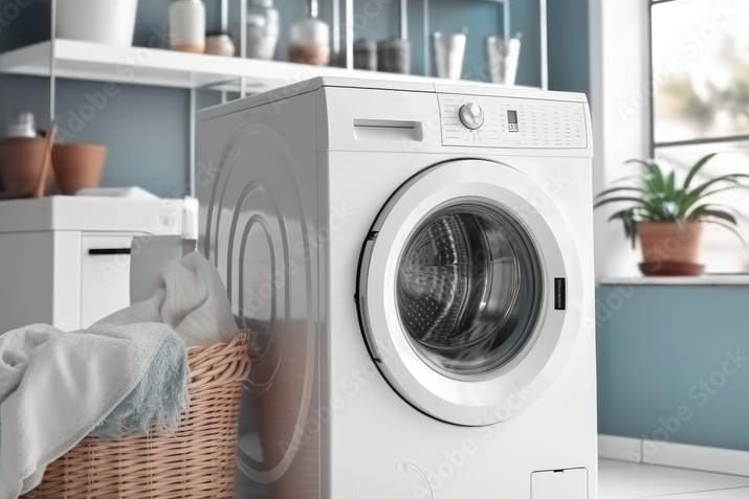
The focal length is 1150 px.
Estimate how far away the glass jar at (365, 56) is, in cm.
353.9
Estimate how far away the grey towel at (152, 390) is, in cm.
197.9
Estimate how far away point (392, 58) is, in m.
3.598
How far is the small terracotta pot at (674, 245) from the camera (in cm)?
352.1
